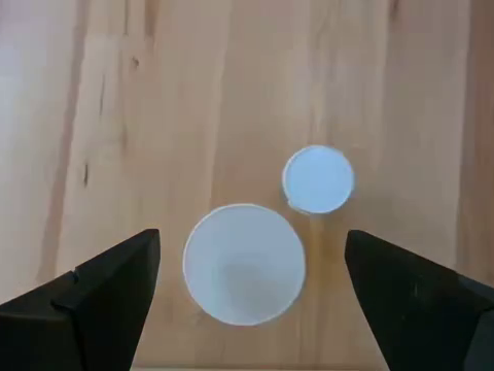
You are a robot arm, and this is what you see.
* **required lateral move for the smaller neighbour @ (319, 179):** Right.
